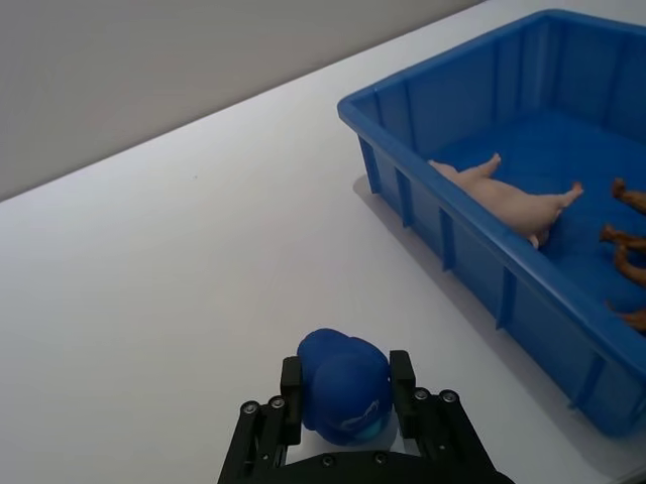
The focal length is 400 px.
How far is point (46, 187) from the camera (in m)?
0.435
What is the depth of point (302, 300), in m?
0.241
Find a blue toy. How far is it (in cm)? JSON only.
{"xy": [344, 385], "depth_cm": 15.4}
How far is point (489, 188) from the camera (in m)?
0.218
